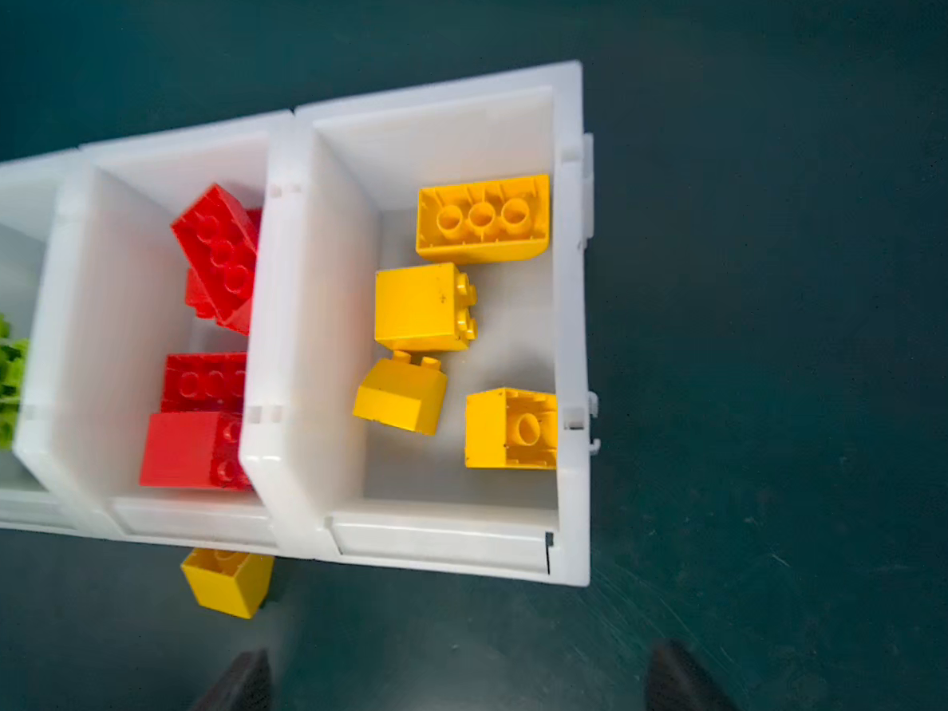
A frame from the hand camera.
> Would a gripper moving from the yellow lego at pixel (485, 219) to the red plastic brick at pixel (192, 439) need to go rightward in the frame?
no
> If a plate must go to the right of both the red plastic brick at pixel (192, 439) and the yellow lego at pixel (485, 219) in the image, which one must it go beside, the yellow lego at pixel (485, 219) or the red plastic brick at pixel (192, 439)?
the yellow lego
